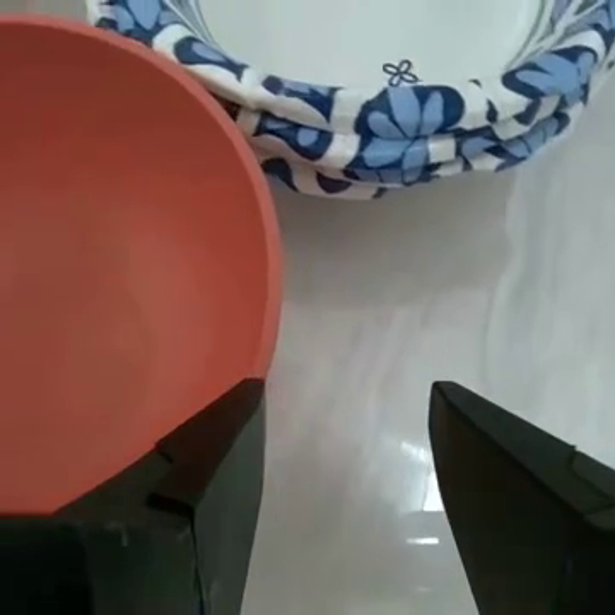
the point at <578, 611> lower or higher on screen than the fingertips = lower
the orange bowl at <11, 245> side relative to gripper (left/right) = left
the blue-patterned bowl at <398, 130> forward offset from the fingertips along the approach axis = 5.9 cm
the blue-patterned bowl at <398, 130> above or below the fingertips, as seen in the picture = above
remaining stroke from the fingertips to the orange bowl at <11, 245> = 8.2 cm
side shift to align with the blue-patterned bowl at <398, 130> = right: 1.7 cm
